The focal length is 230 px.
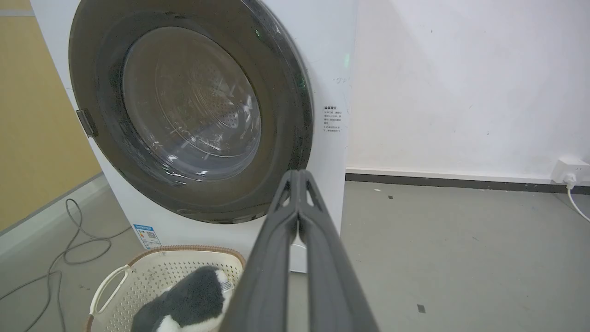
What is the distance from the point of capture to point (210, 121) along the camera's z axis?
19.32 inches

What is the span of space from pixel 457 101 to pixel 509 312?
0.655 metres

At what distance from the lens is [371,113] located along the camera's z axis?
867mm

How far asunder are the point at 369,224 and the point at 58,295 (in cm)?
100.1

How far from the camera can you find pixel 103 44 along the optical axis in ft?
1.255

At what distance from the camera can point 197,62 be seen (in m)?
0.416

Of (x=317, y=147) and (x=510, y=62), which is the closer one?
(x=317, y=147)

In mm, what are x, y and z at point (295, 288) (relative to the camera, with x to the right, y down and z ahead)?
(4, 335, 614)

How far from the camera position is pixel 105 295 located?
1.605ft

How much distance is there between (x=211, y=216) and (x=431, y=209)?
0.802m

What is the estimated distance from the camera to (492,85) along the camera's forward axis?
29.35 inches

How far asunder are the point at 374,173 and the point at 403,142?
174mm

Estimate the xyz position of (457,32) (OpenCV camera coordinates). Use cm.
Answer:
(52.0, -42.5, 69.0)

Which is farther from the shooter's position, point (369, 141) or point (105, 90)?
point (369, 141)

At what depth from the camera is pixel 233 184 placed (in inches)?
19.23

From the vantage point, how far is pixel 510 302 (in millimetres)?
545

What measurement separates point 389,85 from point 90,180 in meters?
1.395

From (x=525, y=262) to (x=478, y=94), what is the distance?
55.5 centimetres

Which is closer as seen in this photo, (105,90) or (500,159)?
(105,90)

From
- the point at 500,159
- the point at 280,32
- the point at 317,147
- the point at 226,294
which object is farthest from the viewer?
the point at 500,159

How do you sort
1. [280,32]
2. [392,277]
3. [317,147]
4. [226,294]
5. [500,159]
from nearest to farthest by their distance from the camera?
[280,32], [317,147], [226,294], [392,277], [500,159]

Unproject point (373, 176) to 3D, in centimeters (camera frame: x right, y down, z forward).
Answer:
(35.1, 4.7, 100.2)

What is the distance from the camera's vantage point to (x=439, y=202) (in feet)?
2.943
